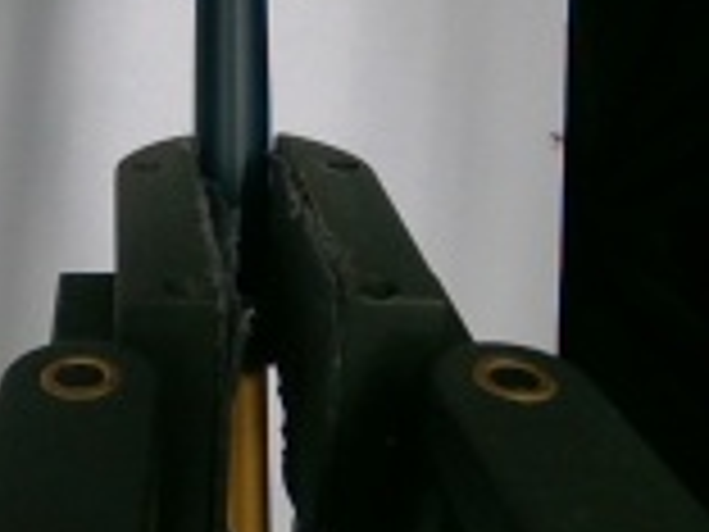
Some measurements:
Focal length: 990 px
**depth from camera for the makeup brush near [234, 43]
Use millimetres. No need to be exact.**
93

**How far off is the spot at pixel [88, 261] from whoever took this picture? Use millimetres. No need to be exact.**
214

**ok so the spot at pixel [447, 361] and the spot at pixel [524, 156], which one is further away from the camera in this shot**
spot at pixel [524, 156]

